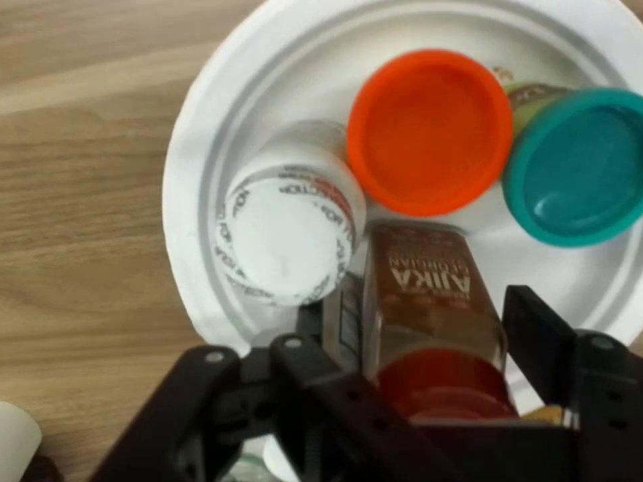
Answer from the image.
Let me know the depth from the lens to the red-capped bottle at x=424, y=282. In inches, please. 6.7
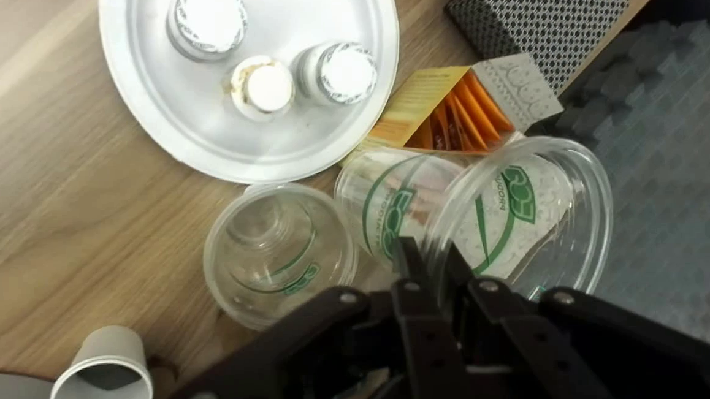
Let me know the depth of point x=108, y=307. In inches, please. 13.9
